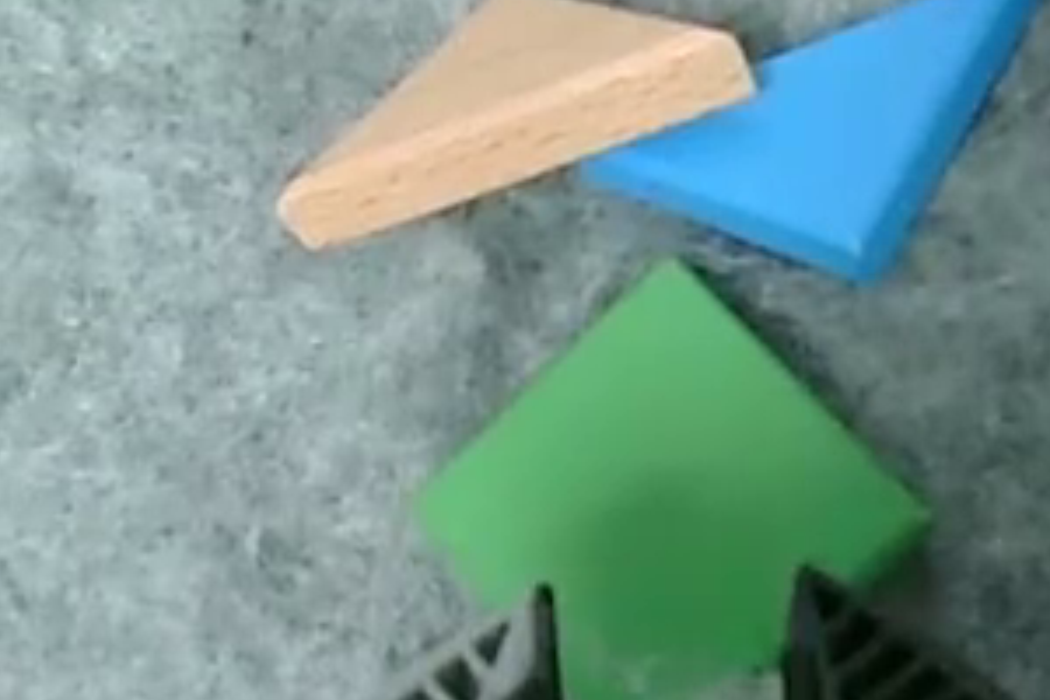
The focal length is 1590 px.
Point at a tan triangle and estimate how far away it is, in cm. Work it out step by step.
Pixel: (547, 82)
Edge pixels: (315, 157), (683, 22)
Apparent size = √((683 - 315)² + (157 - 22)²) = 392 px
True size ≈ 3.6 cm
Distance from the camera = focal length × true size / apparent size = 1590 × 3.6 / 392 = 14.6 cm
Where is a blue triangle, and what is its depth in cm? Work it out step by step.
Pixel: (817, 169)
Edge pixels: (798, 50), (905, 238)
Apparent size = √((905 - 798)² + (238 - 50)²) = 216 px
True size ≈ 1.9 cm
Distance from the camera = focal length × true size / apparent size = 1590 × 1.9 / 216 = 14.0 cm
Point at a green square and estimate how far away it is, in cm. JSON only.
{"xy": [663, 477], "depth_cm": 13.6}
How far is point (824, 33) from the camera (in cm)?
14.6
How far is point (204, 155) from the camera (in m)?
0.158
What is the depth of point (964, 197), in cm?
13.9
